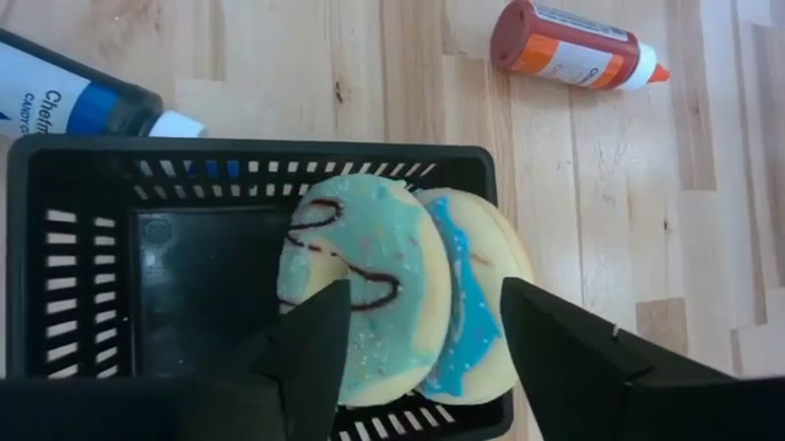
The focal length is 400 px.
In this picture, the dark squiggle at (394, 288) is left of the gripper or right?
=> left
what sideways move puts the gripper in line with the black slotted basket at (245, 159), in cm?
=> 6.3 to the left
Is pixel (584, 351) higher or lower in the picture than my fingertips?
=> Lower.
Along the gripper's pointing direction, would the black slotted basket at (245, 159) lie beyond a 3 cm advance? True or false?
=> True.
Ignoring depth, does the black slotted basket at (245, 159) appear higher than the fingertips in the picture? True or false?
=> True.
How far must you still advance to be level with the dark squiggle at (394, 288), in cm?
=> 1.3
